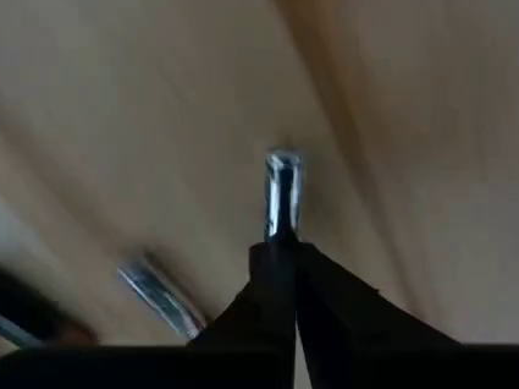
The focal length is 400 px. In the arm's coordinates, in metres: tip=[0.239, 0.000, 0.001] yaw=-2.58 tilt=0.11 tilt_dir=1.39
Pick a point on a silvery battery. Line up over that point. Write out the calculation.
Silvery battery: at (282, 193)
Going straight down, the gripper lands at: (292, 244)
Error right in the image ≈ -0.004 m
Error up in the image ≈ 0.019 m
Image right, in the arm's axes = (cos(yaw), sin(yaw)) = (cos(-2.58), sin(-2.58)) = (-0.846, -0.533)
Image up, in the arm's axes = (-sin(yaw), cos(yaw)) = (0.533, -0.846)
Move = error right * image right + error up * image up = -0.004 * (-0.846, -0.533) + 0.019 * (0.533, -0.846) = (0.014, -0.014) m
New position = tip + move = (0.239, 0.000) + (0.014, -0.014) = (0.253, -0.014) m
Length of the move = sqrt(0.014^2 + (-0.014)^2) = 0.01980 m
Lined up to begin with (within 0.02 m)? 0.01980 < 0.02, so yes
